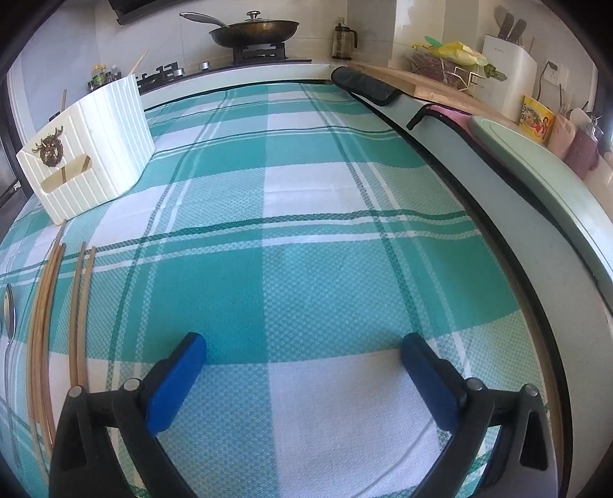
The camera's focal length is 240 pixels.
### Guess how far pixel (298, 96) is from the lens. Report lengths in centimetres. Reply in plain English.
Looks like 38.7 centimeters.

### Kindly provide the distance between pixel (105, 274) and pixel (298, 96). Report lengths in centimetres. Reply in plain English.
45.1 centimeters

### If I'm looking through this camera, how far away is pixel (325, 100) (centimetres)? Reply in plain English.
36.7 centimeters, roughly.

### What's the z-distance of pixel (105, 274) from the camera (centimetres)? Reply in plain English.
13.6 centimeters or so.

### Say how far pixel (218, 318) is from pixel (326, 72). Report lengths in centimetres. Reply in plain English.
I get 66.4 centimeters.

